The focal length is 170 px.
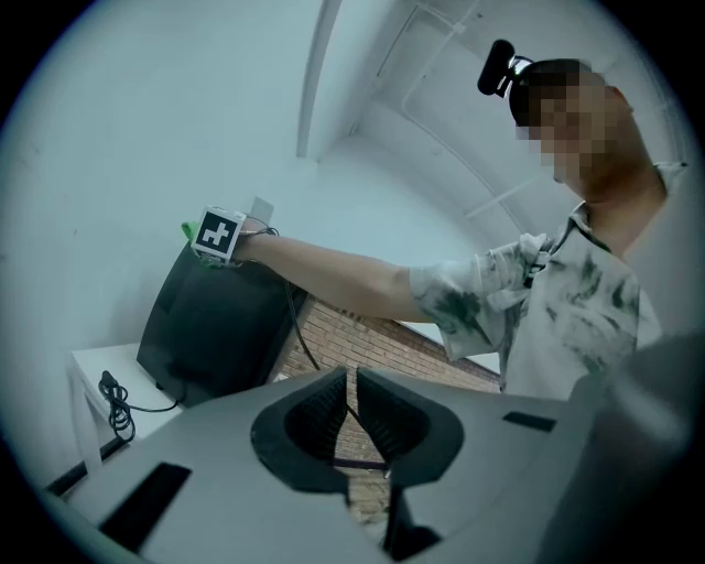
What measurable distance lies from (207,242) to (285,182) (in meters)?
1.074

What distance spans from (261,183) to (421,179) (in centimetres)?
172.1

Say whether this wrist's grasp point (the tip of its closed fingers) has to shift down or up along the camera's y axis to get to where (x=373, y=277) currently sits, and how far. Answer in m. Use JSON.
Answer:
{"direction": "up", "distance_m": 0.063}

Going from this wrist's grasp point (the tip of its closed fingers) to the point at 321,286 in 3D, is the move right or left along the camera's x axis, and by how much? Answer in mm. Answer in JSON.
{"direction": "left", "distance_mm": 59}

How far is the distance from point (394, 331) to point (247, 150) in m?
1.599

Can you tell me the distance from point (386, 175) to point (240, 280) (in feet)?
5.695

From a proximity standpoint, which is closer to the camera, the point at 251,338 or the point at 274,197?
the point at 251,338

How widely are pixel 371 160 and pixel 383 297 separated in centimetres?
184.2

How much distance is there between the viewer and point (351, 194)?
4.462ft

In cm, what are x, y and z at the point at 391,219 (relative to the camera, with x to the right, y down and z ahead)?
(35.8, -57.9, 143.9)

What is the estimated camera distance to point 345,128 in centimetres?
135.2

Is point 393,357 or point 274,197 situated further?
point 393,357

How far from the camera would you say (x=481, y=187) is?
1.483 metres

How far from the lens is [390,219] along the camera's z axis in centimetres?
143.5

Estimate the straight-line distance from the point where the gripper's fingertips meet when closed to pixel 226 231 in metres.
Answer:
0.259

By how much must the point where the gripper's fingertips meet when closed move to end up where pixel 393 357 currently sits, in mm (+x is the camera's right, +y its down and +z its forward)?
(355, 599, 1253)

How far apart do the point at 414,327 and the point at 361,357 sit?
0.509 metres

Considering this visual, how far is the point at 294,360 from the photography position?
1.119 meters

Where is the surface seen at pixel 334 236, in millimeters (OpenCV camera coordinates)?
(-137, -358, 1233)

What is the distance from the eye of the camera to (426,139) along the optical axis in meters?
1.326

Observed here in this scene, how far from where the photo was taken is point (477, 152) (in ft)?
3.968

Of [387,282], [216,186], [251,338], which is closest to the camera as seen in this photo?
[387,282]

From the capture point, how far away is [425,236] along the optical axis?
154.3 centimetres

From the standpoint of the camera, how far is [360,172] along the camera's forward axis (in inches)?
56.83

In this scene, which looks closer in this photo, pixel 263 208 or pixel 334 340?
pixel 263 208

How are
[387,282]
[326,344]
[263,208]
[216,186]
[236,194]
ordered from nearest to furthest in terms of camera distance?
[387,282]
[216,186]
[236,194]
[263,208]
[326,344]

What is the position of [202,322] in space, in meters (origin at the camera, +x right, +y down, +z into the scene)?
(-0.362, 0.094, 0.315)
